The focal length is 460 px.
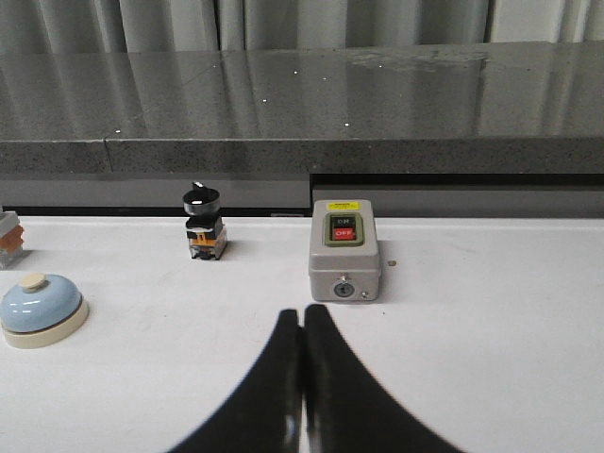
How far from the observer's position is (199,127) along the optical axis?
20.89 inches

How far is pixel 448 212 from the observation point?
1.688ft

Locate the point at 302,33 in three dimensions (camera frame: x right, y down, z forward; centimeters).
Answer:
(0.8, -41.8, 107.1)

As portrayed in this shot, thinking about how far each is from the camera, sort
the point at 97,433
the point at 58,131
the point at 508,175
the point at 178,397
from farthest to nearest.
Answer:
the point at 58,131, the point at 508,175, the point at 178,397, the point at 97,433

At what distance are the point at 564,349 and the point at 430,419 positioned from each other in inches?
4.78

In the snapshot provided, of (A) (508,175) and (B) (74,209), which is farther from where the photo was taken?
(B) (74,209)

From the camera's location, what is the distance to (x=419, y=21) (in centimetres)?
100.2

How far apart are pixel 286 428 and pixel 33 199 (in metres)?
0.60

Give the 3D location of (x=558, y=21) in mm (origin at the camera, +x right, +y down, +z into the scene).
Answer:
(530, -397, 958)

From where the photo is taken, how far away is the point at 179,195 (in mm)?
540

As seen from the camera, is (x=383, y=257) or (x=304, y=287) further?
(x=383, y=257)

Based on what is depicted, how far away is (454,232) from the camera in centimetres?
48.5

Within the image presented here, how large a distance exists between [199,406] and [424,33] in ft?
3.11

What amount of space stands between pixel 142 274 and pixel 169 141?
14.4cm

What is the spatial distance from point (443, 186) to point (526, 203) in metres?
0.09

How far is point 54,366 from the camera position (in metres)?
0.34

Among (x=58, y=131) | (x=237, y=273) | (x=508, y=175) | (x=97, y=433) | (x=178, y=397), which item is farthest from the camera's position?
(x=58, y=131)

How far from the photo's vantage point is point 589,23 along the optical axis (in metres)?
0.96

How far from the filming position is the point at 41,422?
300mm

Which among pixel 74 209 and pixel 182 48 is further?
pixel 182 48

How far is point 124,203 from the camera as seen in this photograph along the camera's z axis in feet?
1.82

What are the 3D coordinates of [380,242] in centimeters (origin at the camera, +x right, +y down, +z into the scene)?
(8.4, 2.7, 47.4)

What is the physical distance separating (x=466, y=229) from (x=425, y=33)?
682 millimetres
